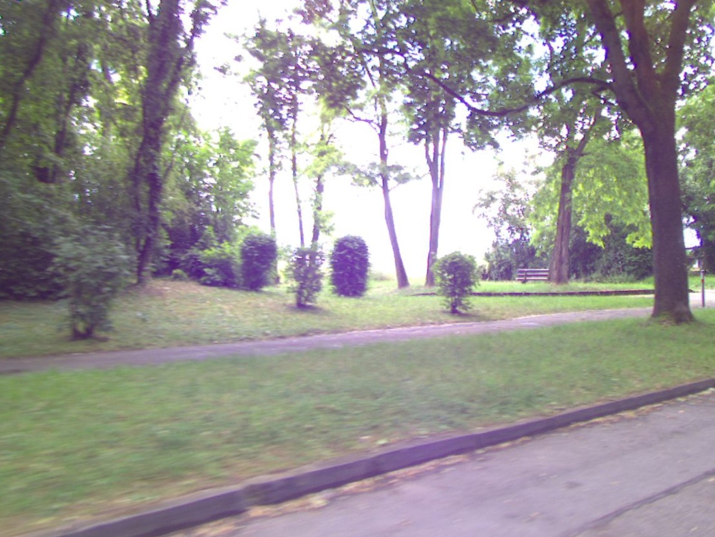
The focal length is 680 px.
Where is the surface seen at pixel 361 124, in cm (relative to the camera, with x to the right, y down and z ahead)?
(26, -777, 3767)

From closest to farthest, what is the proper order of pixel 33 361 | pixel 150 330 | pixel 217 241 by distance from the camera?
1. pixel 33 361
2. pixel 150 330
3. pixel 217 241

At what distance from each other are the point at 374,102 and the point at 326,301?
1509 cm

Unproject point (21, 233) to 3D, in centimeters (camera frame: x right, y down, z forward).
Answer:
(-682, -69, 1361)

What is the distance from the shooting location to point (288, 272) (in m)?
16.1

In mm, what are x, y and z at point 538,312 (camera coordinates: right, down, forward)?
(4433, 1016, 16712)

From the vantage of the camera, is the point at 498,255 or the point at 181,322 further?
the point at 498,255

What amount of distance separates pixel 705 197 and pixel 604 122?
87.0ft

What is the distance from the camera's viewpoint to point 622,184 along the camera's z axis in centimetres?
2732

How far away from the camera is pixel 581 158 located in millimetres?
27750

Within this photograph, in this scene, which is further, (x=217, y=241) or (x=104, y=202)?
(x=217, y=241)

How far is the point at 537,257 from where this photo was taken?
4801cm

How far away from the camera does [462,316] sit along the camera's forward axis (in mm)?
15481

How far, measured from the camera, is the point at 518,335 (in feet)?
34.5

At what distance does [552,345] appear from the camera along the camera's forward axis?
8.88m

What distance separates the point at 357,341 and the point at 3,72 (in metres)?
9.20

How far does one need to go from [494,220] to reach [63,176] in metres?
40.2

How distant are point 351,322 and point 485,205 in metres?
40.2

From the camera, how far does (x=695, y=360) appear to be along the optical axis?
27.1ft

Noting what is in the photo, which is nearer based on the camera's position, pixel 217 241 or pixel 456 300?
pixel 456 300

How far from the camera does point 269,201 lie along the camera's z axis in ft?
126

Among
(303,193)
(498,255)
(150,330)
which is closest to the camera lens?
(150,330)

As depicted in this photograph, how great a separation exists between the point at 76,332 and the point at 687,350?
897 centimetres
